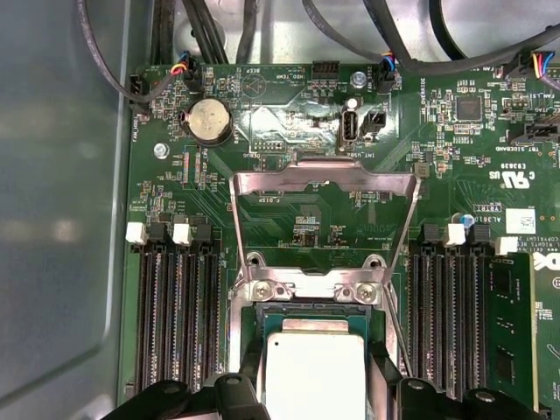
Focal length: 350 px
Compared with panning left, does panning the camera right carry less or more chance of the motherboard @ (475, 133) blocking the middle of the view?
1) less 2) more

2

Sliding the camera sideways to get the motherboard @ (475, 133) out of the shot quickest, which way should it move, right or left?
1) left 2) right

1

